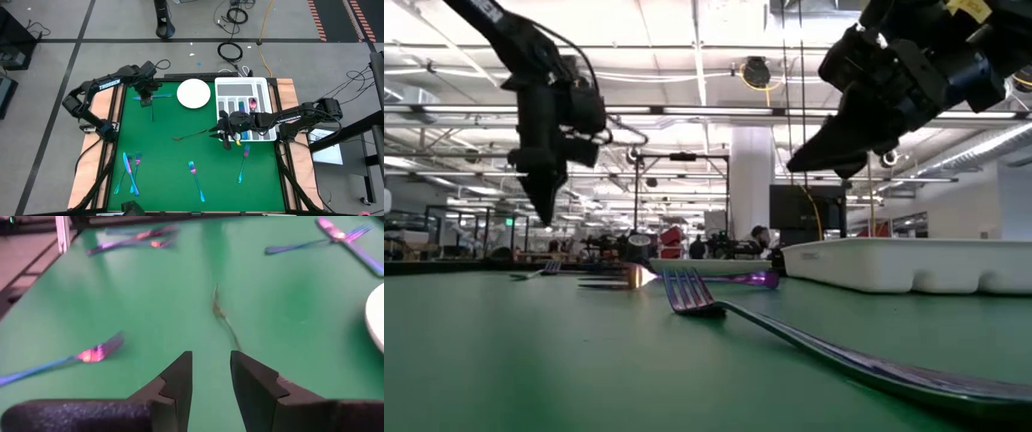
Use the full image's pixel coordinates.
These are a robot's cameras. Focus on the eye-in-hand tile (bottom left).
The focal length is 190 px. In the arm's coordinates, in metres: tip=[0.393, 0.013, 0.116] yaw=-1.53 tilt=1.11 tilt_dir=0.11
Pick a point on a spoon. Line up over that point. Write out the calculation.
Spoon: at (223, 318)
Spot straight below the gripper: (217, 422)
Gap right in the picture ≈ 0.019 m
Gap up in the picture ≈ 0.140 m
Picture right, in the arm's axes = (cos(yaw), sin(yaw)) = (cos(-1.53), sin(-1.53)) = (0.041, -0.999)
Picture up, in the arm's axes = (-sin(yaw), cos(yaw)) = (0.999, 0.041)
Move = gap right × picture right + gap up × picture up = 0.019 × (0.041, -0.999) + 0.140 × (0.999, 0.041) = (0.141, -0.013) m
New position = tip + move = (0.393, 0.013) + (0.141, -0.013) = (0.534, 0.000) m
Length of the move = √(0.141² + (-0.013)²) = 0.142 m
Lined up before the move (within 0.02 m)? 0.142 ≥ 0.02, so no
